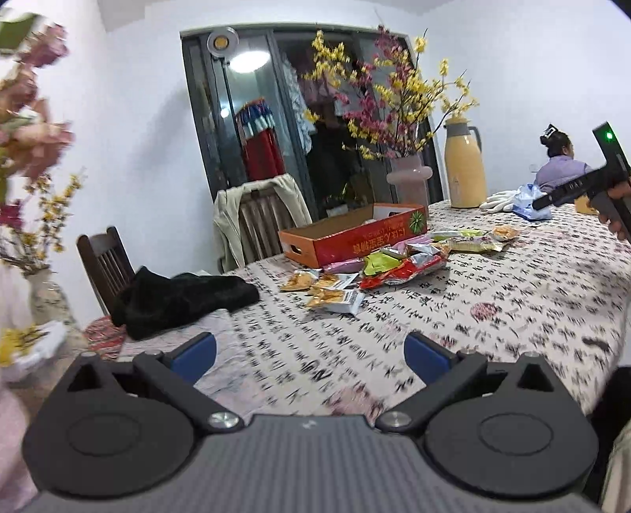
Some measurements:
i need the depth for pixel [188, 348]
Report lengths in cm.
=> 11.0 cm
i need the depth for pixel [350, 81]
Report lengths in cm.
=> 79.8 cm
i need the depth for pixel [276, 144]
Report lengths in cm.
=> 166.2 cm
i need the depth for pixel [240, 299]
Report lengths in cm.
=> 51.9 cm
i need the depth for pixel [123, 226]
Report lengths in cm.
=> 161.5 cm
i need the depth for pixel [374, 318]
Report lengths in cm.
=> 38.6 cm
Distance of pixel [220, 139] from the lens in cm?
=> 197.3 cm
